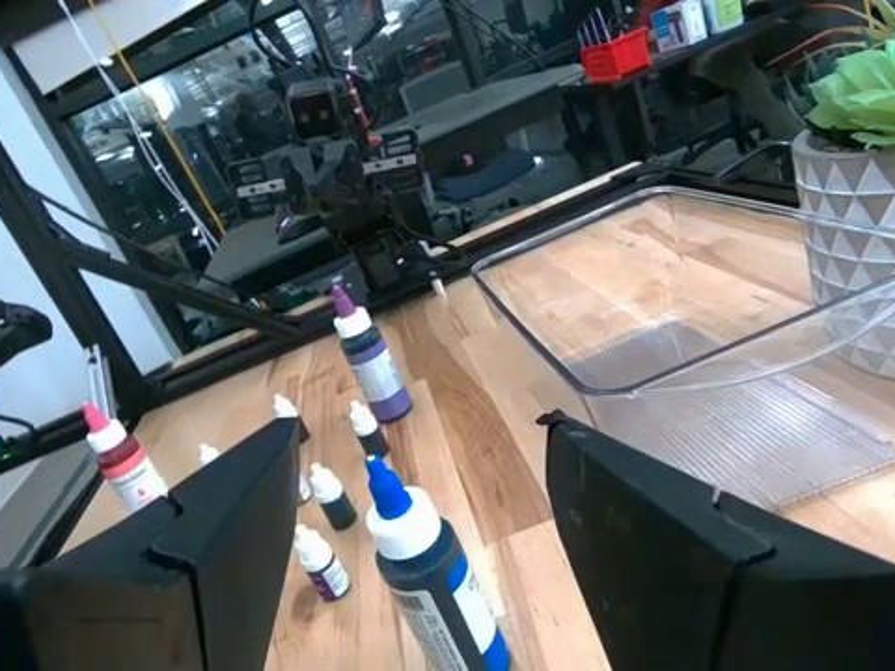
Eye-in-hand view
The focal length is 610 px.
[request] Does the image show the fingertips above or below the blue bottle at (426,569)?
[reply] above
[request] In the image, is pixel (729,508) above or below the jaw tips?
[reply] below
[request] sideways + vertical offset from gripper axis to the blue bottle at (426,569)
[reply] 1.1 cm right, 11.1 cm down
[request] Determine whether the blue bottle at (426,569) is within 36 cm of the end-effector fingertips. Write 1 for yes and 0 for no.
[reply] 1
